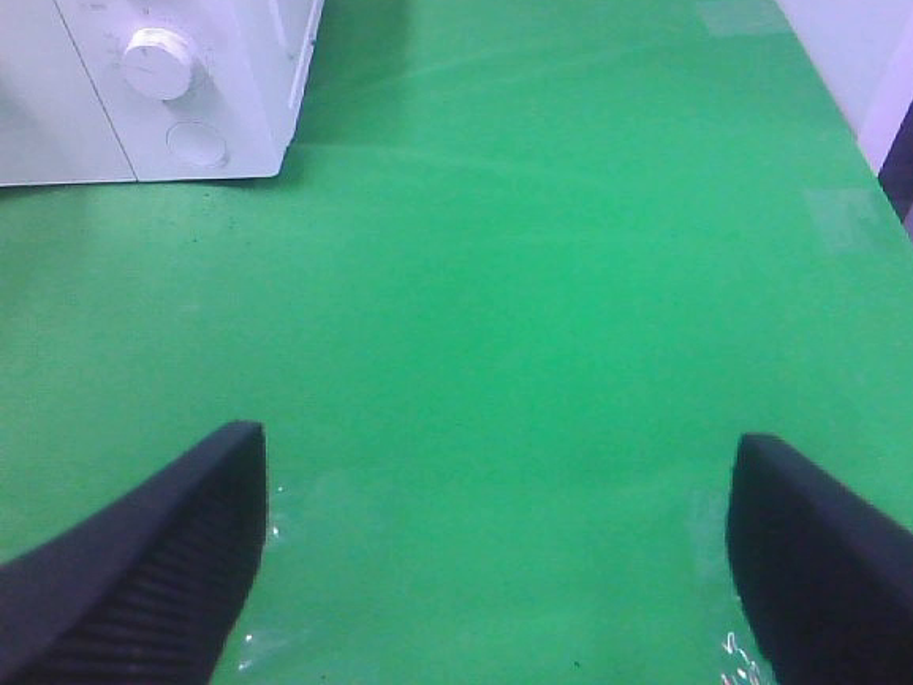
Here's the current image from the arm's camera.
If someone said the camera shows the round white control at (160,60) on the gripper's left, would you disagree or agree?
agree
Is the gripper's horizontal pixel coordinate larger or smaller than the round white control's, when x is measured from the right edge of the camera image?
smaller
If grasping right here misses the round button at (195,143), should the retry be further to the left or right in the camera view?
left
